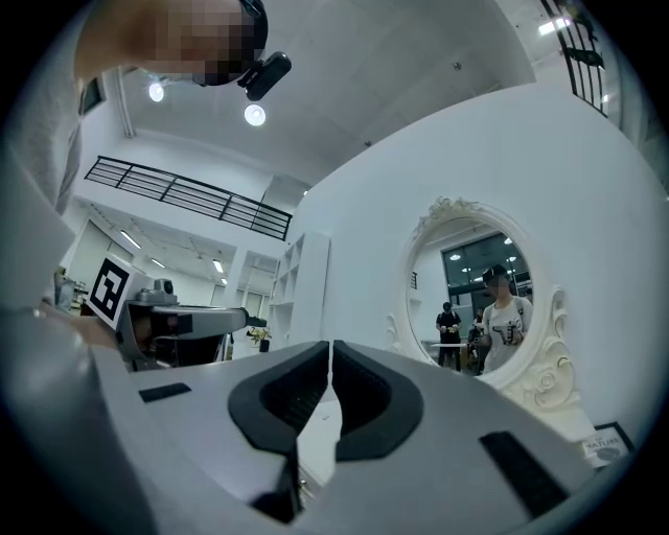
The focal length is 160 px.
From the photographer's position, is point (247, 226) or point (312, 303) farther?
point (247, 226)

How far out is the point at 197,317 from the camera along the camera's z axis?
0.119 meters

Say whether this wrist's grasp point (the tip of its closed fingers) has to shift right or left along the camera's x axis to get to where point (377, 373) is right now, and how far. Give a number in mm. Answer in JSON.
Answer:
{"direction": "right", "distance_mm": 27}

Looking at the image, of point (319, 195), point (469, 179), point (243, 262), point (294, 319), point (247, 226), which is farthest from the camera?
point (247, 226)

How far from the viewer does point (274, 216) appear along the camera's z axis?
3606mm

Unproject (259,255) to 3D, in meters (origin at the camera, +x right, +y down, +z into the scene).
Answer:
(-1.646, -0.190, 3.191)

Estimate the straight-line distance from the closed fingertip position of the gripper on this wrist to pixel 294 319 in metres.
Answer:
1.092

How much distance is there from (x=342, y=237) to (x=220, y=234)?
2.853 m

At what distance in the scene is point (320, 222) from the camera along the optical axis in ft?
6.028

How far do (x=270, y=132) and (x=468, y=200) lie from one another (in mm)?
4684

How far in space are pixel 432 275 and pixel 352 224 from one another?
2.430ft

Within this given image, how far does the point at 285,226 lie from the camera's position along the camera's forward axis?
3.716m

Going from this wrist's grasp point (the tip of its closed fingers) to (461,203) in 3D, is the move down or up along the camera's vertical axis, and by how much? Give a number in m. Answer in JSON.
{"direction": "up", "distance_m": 0.281}

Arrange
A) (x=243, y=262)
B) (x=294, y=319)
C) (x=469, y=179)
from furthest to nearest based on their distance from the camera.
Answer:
(x=243, y=262)
(x=294, y=319)
(x=469, y=179)

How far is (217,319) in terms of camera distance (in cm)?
13.5

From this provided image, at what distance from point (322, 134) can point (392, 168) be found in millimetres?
3716

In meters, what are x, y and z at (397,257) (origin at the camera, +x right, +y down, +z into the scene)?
(0.294, -0.032, 0.731)

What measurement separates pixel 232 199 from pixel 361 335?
404.3cm

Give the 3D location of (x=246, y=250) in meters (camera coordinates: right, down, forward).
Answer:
(-1.833, -0.286, 2.948)

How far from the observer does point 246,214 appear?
3310mm

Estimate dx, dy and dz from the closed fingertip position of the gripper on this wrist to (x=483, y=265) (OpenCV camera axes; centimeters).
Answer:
(52.0, -4.7, 32.8)

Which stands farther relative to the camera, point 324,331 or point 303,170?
point 303,170

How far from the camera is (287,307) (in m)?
1.353

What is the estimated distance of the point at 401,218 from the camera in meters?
0.767

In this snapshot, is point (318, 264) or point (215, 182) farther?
point (215, 182)

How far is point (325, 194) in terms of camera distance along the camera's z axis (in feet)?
6.567

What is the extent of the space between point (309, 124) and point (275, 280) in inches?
152.71
